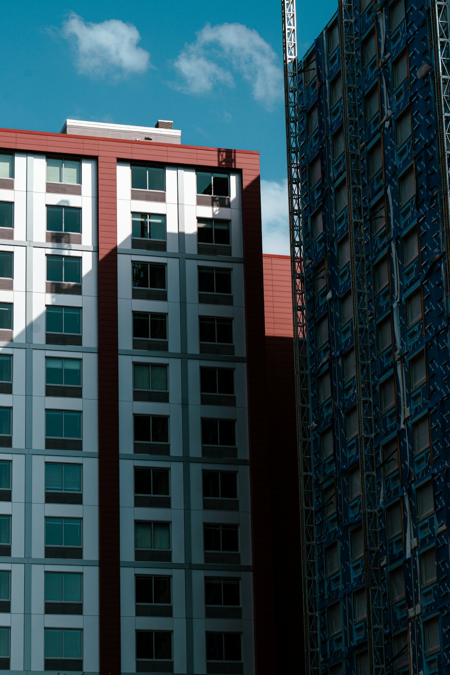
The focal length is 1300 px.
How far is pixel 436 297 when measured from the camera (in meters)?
72.1

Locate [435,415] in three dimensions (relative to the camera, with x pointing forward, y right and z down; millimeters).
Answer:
(71062, 11532, 4270)

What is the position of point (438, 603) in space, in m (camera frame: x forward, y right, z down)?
(68.88, 11.34, 14.09)

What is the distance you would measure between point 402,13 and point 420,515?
1195 inches

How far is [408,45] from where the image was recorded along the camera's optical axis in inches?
3056

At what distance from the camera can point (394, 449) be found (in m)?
76.0

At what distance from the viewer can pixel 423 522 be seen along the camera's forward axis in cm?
7138

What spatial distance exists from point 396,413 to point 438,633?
43.3 ft

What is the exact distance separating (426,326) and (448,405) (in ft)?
17.5

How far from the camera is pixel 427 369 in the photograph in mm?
72375

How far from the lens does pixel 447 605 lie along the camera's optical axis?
224ft

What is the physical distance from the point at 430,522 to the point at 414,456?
4.17 meters

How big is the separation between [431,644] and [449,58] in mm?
32235

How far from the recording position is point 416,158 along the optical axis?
7538cm

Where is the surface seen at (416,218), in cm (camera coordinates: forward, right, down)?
(7481, 1105, -688)

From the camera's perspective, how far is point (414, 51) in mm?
76625

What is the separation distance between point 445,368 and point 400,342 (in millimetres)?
5640

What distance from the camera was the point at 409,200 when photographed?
7612 centimetres
